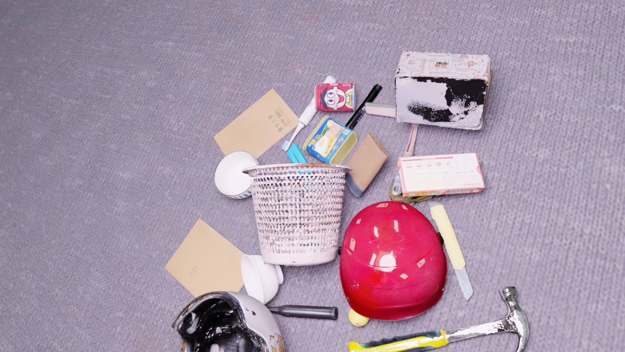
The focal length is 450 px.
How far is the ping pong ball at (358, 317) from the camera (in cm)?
87.4
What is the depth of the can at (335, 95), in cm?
106.3
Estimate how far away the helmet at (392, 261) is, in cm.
84.0
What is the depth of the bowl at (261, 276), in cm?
95.5
